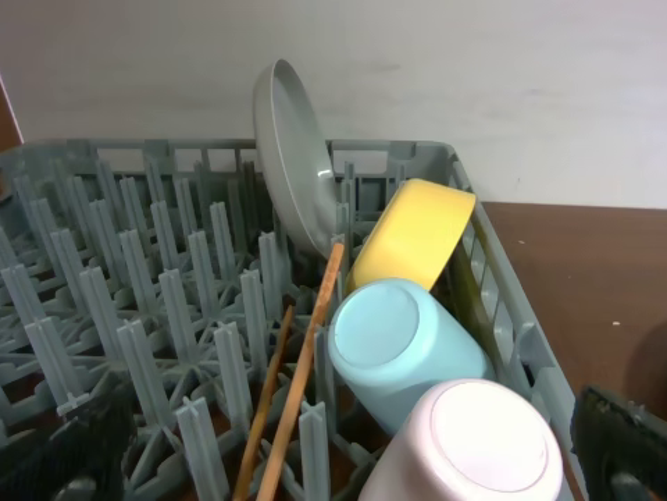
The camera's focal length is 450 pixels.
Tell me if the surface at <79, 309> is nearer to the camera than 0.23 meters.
no
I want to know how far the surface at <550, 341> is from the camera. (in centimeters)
The camera is 36.1 centimeters from the surface at <550, 341>.
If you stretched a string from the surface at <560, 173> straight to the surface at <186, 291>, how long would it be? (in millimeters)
Straight line: 481 millimeters.
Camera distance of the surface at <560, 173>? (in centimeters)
I'd say 57.5 centimeters.
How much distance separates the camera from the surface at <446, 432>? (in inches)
About 6.4 inches from the camera.
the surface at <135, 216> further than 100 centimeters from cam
no
